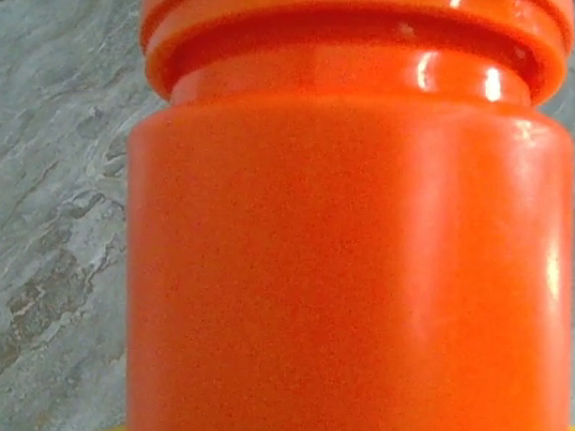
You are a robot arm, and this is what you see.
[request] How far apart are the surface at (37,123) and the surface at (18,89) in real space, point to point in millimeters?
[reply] roughly 51 millimetres
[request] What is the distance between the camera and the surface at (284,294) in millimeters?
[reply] roughly 48 millimetres
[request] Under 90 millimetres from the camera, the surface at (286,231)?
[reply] yes
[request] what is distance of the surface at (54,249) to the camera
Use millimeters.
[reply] roughly 385 millimetres
